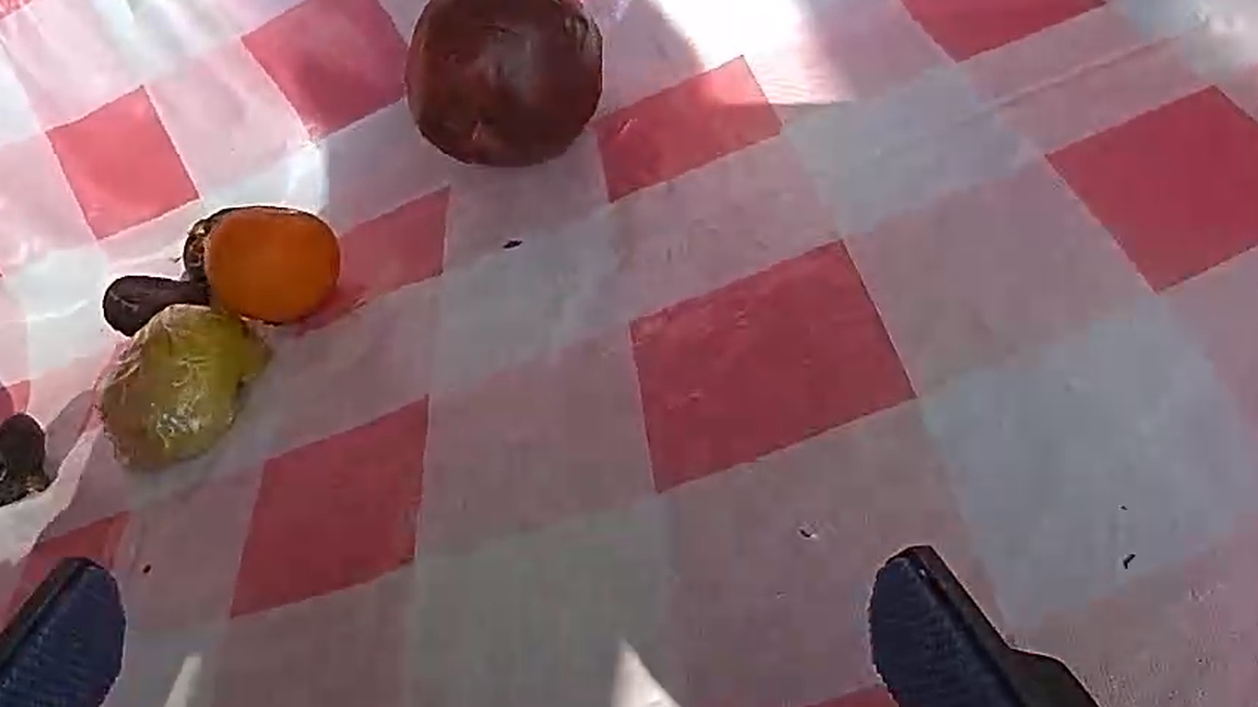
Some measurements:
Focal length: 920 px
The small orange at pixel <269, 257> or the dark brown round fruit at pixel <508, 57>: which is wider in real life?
dark brown round fruit
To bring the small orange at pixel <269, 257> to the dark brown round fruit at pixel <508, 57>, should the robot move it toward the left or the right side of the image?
right
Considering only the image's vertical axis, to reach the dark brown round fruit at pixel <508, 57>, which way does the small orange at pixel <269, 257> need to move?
up
